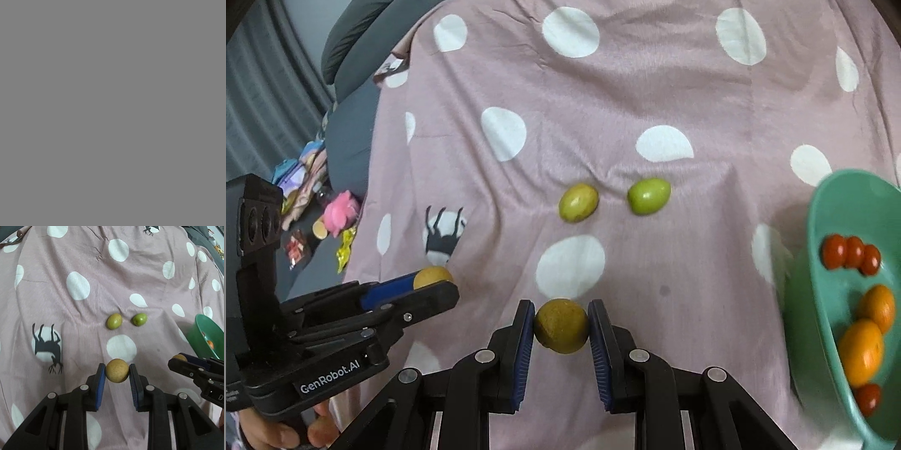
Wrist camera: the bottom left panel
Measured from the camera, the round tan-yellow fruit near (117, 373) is 0.102 m away.
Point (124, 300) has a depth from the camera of 0.299 m.
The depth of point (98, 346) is 0.238 m.
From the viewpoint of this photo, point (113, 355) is 0.229 m away.
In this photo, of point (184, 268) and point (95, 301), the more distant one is point (184, 268).
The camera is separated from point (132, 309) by 0.288 m.
